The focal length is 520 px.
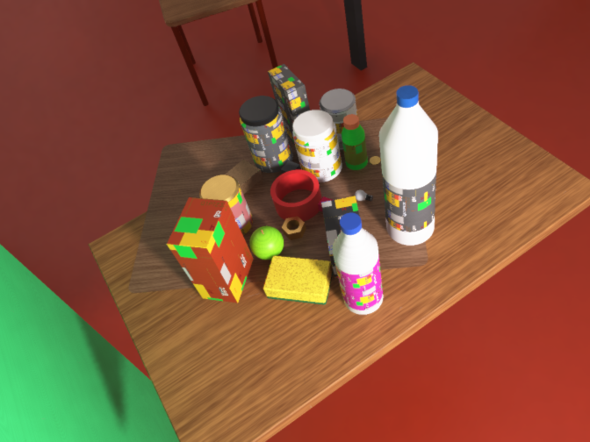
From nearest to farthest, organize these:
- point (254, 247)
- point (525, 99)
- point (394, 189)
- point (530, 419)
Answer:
point (394, 189), point (254, 247), point (530, 419), point (525, 99)

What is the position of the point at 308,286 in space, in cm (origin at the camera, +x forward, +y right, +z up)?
(87.8, 2.4, -11.1)

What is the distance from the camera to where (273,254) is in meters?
0.940

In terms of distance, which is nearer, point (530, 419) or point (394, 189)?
point (394, 189)

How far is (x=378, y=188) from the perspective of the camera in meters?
1.024

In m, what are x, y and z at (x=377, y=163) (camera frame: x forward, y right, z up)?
(1.064, 0.170, 0.119)

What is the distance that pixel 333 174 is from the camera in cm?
104.9

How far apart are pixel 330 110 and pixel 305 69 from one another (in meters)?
1.681

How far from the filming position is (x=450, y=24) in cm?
263.3

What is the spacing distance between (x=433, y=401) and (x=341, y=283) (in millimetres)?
886

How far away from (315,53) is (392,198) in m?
2.019

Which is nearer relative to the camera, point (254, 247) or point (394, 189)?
point (394, 189)

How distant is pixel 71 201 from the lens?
2.338 meters

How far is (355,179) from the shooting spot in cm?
105.2

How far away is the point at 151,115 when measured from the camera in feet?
8.581

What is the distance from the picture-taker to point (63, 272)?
2.095 meters

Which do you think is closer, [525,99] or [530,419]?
[530,419]

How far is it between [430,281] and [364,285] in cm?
15.2

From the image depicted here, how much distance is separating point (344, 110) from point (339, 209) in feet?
0.752

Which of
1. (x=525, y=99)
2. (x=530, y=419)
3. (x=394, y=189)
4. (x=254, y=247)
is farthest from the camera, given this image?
(x=525, y=99)

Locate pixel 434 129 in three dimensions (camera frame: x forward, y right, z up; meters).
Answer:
(0.757, 0.206, 0.136)

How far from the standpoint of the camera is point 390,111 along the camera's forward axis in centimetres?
115.7

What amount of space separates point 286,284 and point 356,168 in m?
0.312
